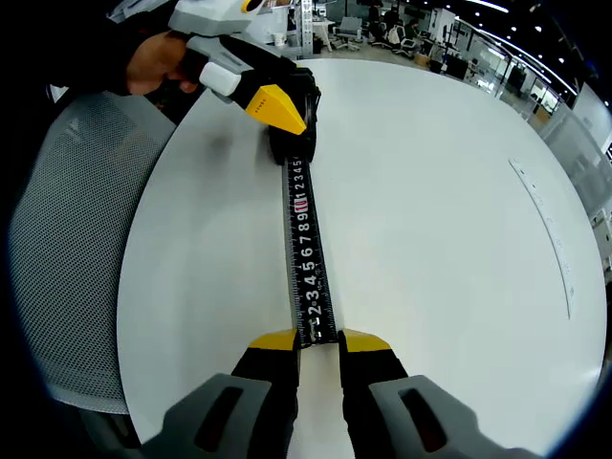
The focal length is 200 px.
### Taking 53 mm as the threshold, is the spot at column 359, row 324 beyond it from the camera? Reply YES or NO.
YES

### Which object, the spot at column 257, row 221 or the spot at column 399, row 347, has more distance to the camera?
the spot at column 257, row 221

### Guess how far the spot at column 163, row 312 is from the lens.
about 130 mm

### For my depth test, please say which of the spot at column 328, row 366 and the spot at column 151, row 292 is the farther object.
the spot at column 151, row 292

